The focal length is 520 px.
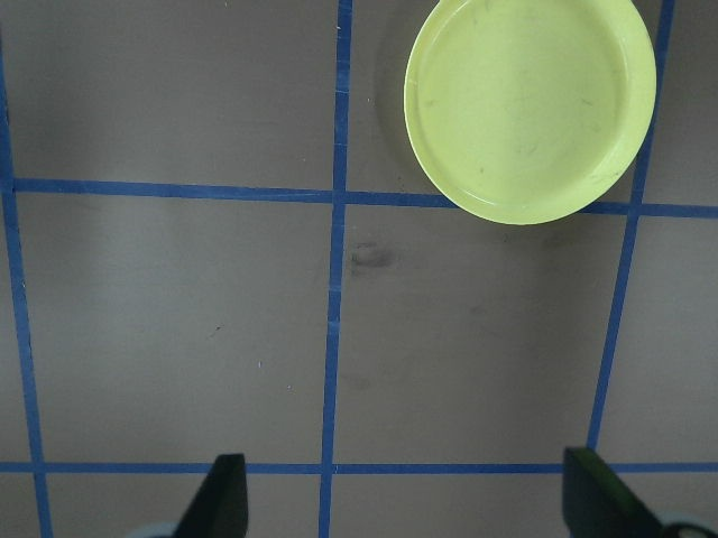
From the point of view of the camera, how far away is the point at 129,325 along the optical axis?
41.6cm

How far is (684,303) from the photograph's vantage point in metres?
0.446

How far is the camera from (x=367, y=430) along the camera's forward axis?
0.455 meters

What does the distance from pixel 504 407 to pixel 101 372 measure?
34.3 centimetres

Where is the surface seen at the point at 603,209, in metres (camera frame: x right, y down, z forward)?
(0.194, -0.048, 0.420)

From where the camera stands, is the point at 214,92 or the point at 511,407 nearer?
the point at 214,92

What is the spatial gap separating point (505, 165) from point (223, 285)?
0.789 ft

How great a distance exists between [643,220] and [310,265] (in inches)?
10.80

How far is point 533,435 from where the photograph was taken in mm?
468

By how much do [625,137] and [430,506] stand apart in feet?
1.177

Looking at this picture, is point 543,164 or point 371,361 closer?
point 543,164

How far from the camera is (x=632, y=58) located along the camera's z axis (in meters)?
0.382

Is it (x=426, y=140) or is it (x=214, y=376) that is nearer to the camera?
(x=426, y=140)

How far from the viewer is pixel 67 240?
396 mm

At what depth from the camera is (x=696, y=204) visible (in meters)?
0.424

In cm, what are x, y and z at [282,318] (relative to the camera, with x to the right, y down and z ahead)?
(-6.6, 4.1, 42.4)

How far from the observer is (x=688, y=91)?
1.316 ft

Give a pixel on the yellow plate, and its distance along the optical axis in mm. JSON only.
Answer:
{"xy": [530, 108], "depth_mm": 393}
